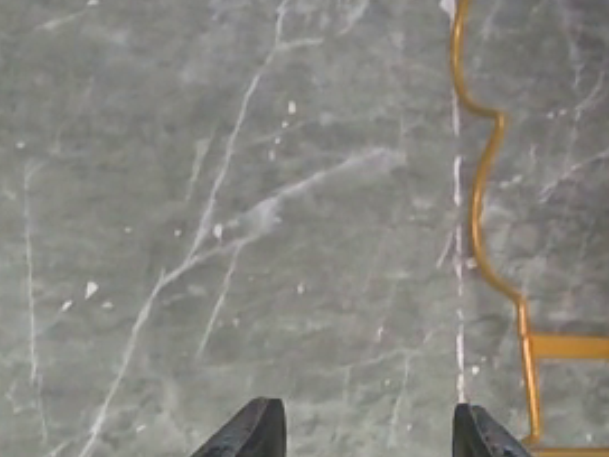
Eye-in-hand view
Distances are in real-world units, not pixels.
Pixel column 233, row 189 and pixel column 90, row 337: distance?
10.2 centimetres
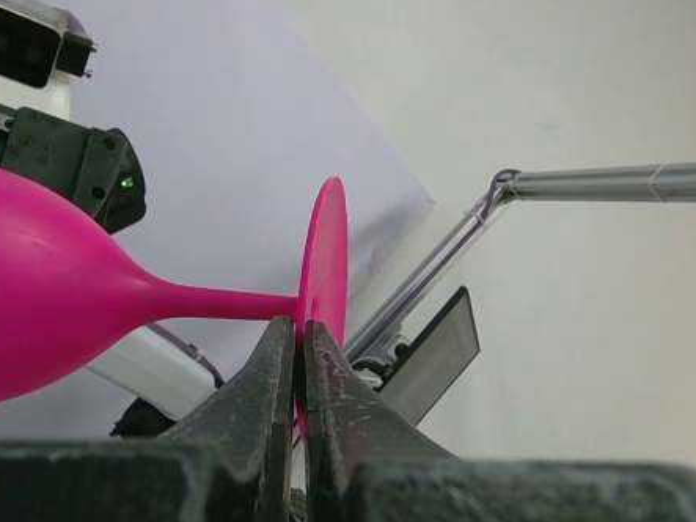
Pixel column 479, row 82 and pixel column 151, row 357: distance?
78.7 centimetres
